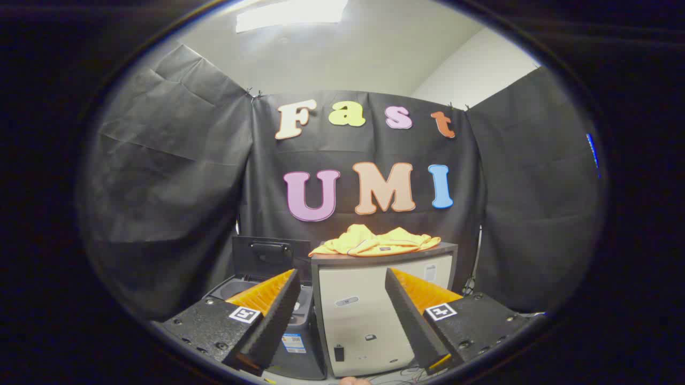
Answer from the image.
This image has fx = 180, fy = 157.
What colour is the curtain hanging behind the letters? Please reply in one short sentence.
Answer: The curtain is black.
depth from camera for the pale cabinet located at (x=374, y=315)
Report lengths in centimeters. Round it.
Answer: I'd say 36 centimeters.
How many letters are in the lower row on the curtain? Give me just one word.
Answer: Three
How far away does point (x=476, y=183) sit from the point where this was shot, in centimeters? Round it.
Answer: 100 centimeters.
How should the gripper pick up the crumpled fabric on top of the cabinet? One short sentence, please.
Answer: Pinch a raised fold of the fabric between the jaws and lift it gently.
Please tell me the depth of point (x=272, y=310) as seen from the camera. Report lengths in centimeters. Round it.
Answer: The depth is 7 centimeters.
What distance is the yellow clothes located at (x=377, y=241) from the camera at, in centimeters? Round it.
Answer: That's 46 centimeters.
